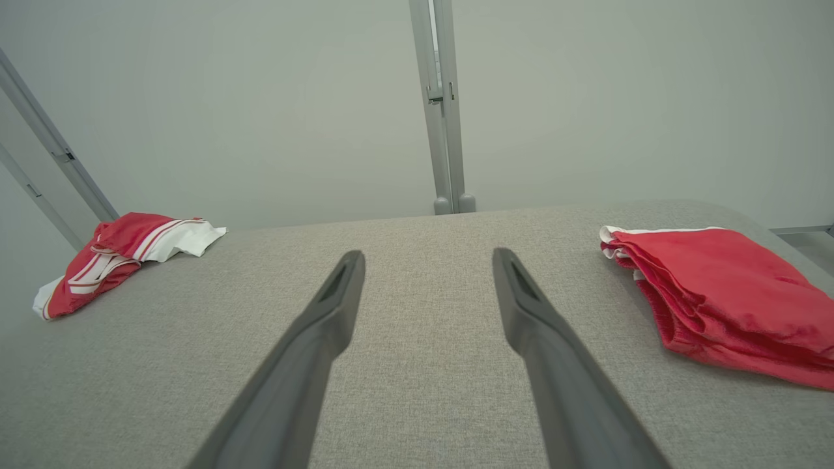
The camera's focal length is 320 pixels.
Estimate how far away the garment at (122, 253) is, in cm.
45.7
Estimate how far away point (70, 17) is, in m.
0.61
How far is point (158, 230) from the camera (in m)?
0.49
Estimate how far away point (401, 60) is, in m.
0.62
